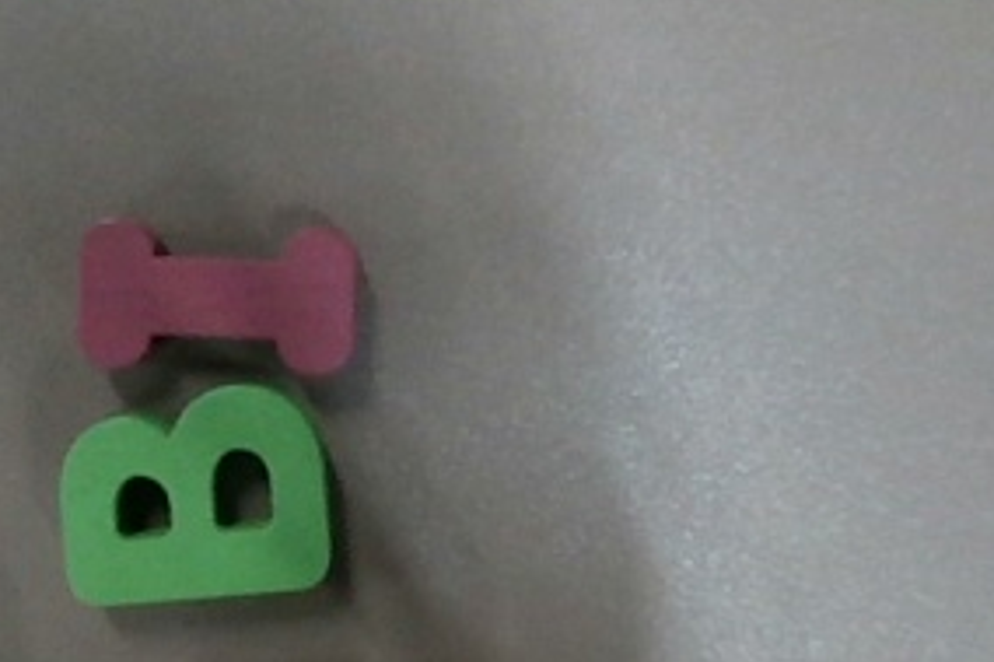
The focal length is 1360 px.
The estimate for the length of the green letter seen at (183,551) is 3.1 centimeters.
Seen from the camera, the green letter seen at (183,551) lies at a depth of 15.8 centimeters.
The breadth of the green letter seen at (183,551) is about 2.2 centimeters.
